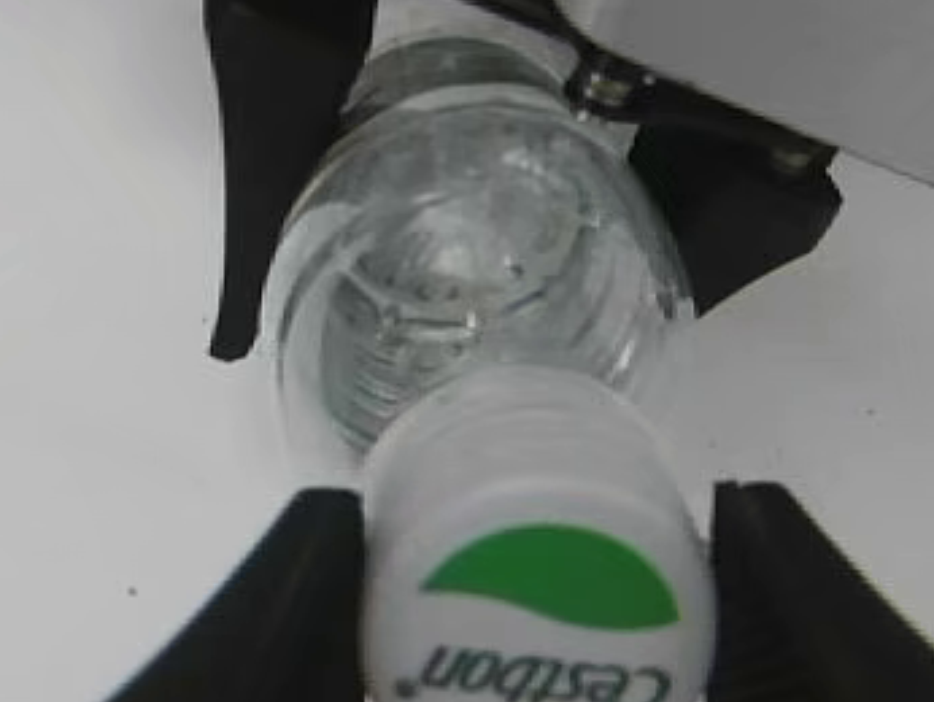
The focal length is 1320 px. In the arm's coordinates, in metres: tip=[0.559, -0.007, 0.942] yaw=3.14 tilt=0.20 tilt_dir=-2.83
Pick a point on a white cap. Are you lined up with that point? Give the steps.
White cap: at (538, 608)
Spot straight below the gripper: (542, 589)
Gap right in the picture ≈ -0.002 m
Gap up in the picture ≈ 0.006 m
Picture right, in the arm's axes = (cos(yaw), sin(yaw)) = (cos(3.14), sin(3.14)) = (-1.000, 0.002)
Picture up, in the arm's axes = (-sin(yaw), cos(yaw)) = (-0.002, -1.000)
Move = gap right · picture right + gap up · picture up = -0.002 · (-1.000, 0.002) + 0.006 · (-0.002, -1.000) = (0.002, -0.006) m
Target = tip + move = (0.559, -0.007) + (0.002, -0.006) = (0.561, -0.013) m
Length of the move = √(0.002² + (-0.006)²) = 0.006 m
Lined up (within 0.02 m)? 0.006 < 0.02, so yes
